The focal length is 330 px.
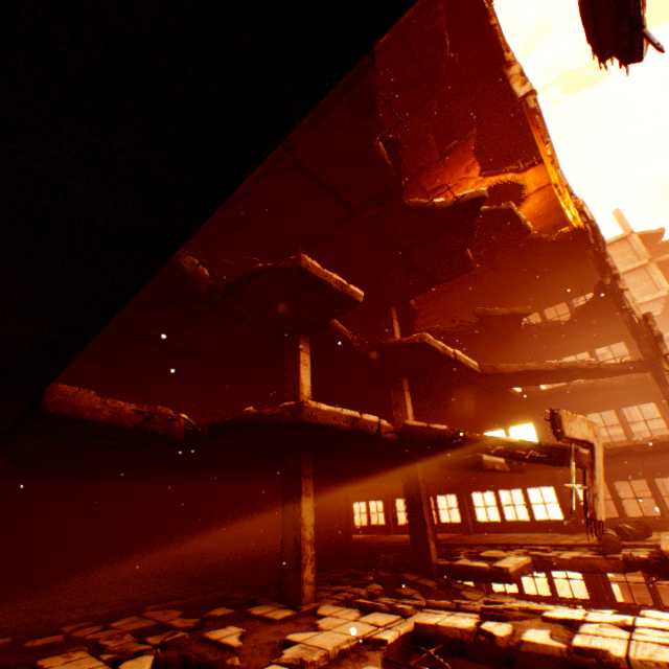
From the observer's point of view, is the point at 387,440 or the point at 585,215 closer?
the point at 387,440

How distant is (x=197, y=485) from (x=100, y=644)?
27.9ft

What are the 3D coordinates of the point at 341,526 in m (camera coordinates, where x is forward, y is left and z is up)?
(17.70, -0.36, -10.15)

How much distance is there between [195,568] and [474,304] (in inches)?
712

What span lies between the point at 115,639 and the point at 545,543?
523 inches

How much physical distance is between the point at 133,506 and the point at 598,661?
1246 cm

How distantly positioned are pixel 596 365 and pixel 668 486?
19878mm

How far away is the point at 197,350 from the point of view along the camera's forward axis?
9.49 metres

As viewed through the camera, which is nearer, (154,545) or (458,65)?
(154,545)

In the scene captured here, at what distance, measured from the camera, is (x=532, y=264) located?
54.3 ft

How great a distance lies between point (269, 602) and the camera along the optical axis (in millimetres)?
6465

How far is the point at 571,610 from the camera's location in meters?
5.02

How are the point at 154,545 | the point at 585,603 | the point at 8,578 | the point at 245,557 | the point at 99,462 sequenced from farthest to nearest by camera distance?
the point at 585,603 → the point at 245,557 → the point at 154,545 → the point at 8,578 → the point at 99,462

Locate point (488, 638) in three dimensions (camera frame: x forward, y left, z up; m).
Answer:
(4.44, -2.05, -4.03)

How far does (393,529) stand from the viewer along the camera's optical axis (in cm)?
2075

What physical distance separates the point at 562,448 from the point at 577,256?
45.9 feet

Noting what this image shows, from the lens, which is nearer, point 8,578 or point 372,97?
point 372,97

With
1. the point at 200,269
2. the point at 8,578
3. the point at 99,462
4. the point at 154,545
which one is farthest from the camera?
the point at 154,545

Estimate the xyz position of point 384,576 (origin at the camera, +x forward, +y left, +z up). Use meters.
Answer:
(9.11, -1.35, -6.59)

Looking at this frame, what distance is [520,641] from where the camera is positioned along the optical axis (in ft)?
13.7

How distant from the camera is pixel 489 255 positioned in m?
15.7

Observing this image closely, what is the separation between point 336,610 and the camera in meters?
5.67

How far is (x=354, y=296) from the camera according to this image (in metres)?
7.70
